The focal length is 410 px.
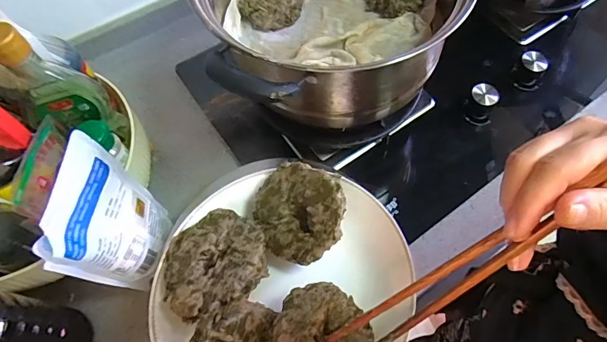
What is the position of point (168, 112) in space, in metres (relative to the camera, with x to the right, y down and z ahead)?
(-0.202, -0.090, 0.647)

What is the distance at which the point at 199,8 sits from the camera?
1.282 feet

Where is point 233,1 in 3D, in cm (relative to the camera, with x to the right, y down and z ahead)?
(-8.3, -20.7, 50.3)

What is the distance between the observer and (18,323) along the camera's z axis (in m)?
0.40

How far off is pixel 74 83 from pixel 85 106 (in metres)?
0.03

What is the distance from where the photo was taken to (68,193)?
38.7 centimetres

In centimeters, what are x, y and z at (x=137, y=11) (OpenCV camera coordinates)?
(-26.7, -26.1, 69.3)

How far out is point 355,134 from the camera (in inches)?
20.51

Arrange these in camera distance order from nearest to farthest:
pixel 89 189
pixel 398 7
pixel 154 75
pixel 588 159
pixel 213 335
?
1. pixel 588 159
2. pixel 213 335
3. pixel 89 189
4. pixel 398 7
5. pixel 154 75

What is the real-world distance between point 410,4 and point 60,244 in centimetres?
43.6

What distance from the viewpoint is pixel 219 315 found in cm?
29.1

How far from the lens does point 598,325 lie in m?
0.28

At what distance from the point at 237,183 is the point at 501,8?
56.2cm

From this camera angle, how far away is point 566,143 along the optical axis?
216 millimetres

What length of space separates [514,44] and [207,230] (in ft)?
1.88

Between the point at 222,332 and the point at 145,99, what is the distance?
0.48 m

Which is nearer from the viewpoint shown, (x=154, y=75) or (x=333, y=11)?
(x=333, y=11)

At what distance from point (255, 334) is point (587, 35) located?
0.84 meters

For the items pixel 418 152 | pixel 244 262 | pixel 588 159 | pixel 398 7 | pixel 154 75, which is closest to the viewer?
pixel 588 159

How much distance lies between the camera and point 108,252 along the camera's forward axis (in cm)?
41.4

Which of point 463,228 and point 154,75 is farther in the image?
point 154,75

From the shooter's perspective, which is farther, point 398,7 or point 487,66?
point 487,66

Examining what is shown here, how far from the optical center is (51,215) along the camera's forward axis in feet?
1.23
